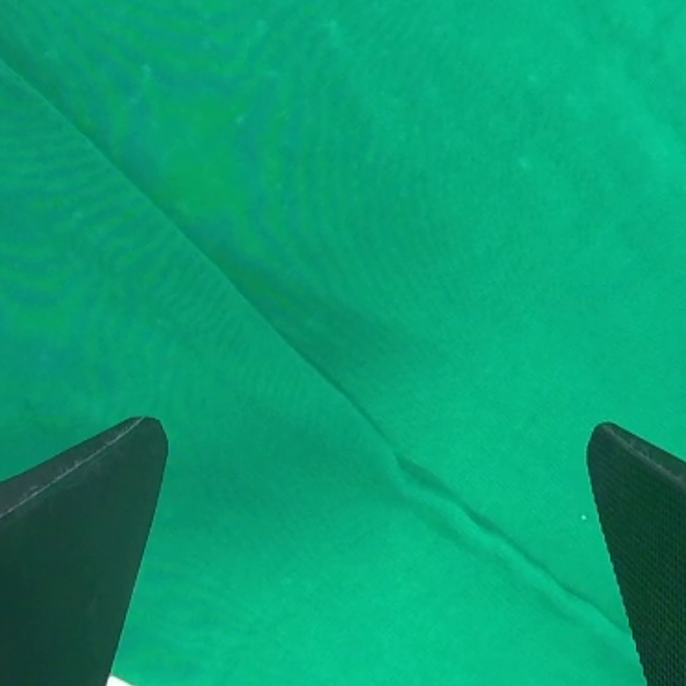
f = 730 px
Depth to the green cloth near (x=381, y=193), please. Reply in plain English.
From the lens, the green cloth is about 19.1 cm away.
Is the green cloth left or right of the gripper, and by how much? Reply in plain English.
The sideways correction needed to align the end effector with the green cloth is 0.2 cm right.
